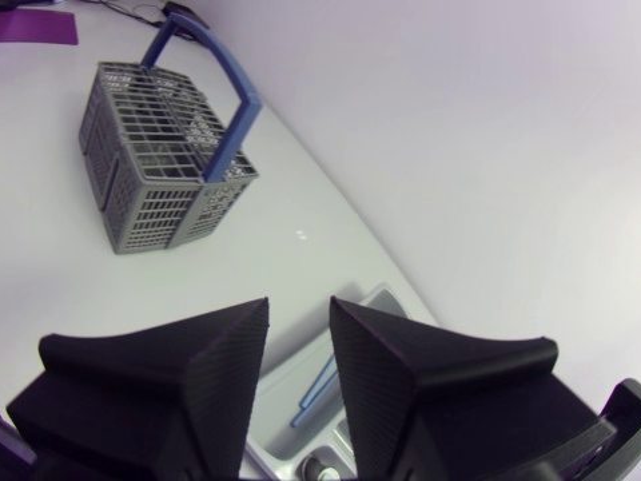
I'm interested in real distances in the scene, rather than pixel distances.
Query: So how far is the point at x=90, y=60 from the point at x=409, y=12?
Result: 75.0 cm
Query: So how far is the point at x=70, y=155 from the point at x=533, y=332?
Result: 96.3 cm
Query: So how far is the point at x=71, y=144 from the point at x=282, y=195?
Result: 38.9 cm
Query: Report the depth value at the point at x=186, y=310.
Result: 30.0 cm
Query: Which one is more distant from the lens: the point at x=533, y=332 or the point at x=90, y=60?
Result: the point at x=533, y=332
